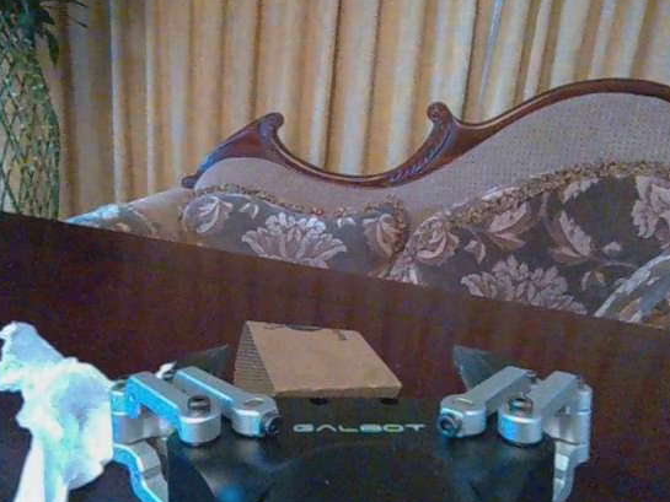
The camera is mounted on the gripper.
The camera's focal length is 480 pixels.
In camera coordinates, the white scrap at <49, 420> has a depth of 201 millimeters.
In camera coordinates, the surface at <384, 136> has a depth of 2099 millimeters.
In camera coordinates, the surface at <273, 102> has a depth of 2154 millimeters.
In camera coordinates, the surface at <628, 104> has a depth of 1356 millimeters.
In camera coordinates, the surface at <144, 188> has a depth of 2435 millimeters.
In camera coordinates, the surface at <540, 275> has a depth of 1240 millimeters.
